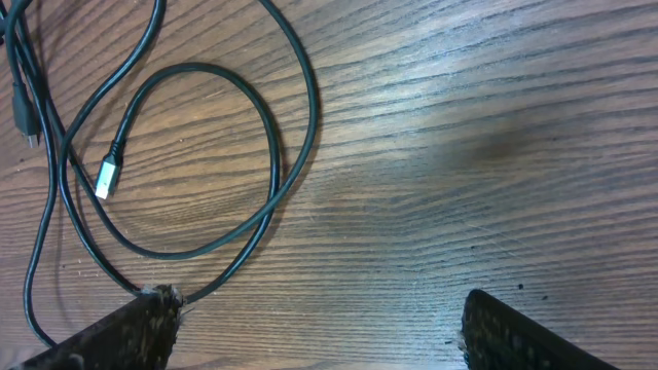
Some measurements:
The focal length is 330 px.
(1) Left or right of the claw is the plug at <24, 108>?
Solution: For the plug at <24, 108>, it's left.
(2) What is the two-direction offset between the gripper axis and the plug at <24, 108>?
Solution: Move the gripper 21.2 cm to the left and 2.3 cm up.
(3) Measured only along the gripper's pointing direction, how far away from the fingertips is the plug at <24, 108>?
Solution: Approximately 15.9 cm.
